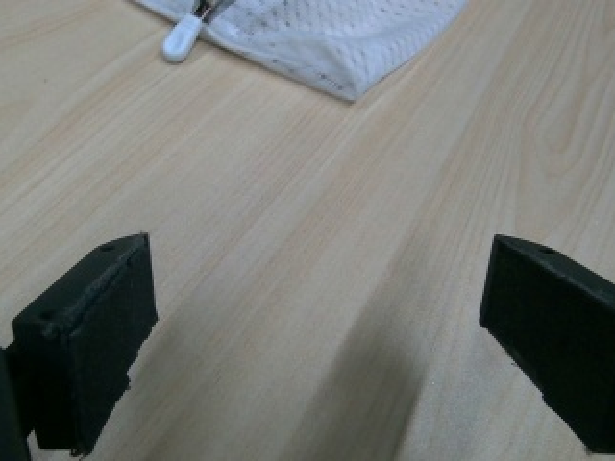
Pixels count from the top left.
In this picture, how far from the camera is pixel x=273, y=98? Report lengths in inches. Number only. 6.2
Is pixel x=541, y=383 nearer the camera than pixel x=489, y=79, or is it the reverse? pixel x=541, y=383
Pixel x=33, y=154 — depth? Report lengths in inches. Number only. 5.0
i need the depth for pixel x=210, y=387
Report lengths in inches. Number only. 4.2
